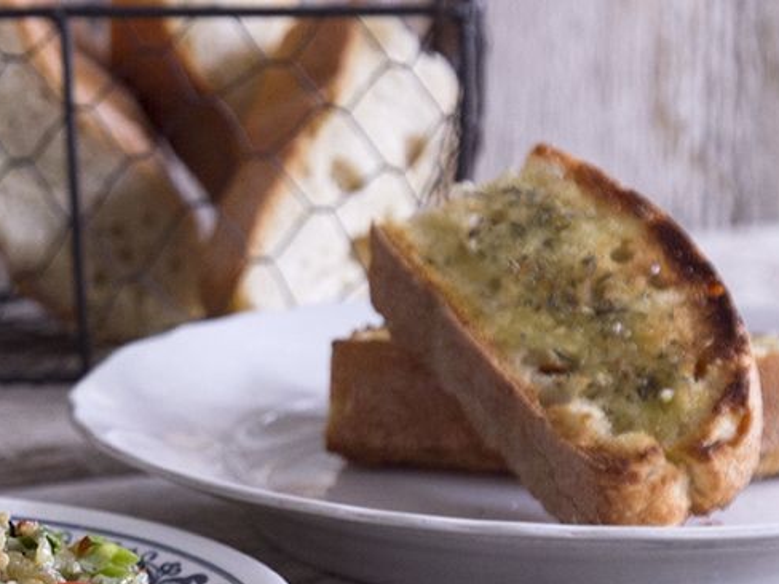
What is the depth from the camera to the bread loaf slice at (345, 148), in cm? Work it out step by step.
Edges: (380, 18), (291, 306)
Actual size parallel to the image plane ≈ 9.3 cm
Apparent size = √((380 − 291)² + (306 − 18)²) = 301 px
Focal length ≈ 3310 px
Distance from the camera = focal length × actual size / apparent size = 3310 × 9.3 / 301 = 102.3 cm
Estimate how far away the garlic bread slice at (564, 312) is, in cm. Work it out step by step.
Edges: (450, 191), (726, 508)
Actual size parallel to the image plane ≈ 10.6 cm
Apparent size = √((726 − 450)² + (508 − 191)²) = 420 px
Distance from the camera = focal length × actual size / apparent size = 3310 × 10.6 / 420 = 83.5 cm
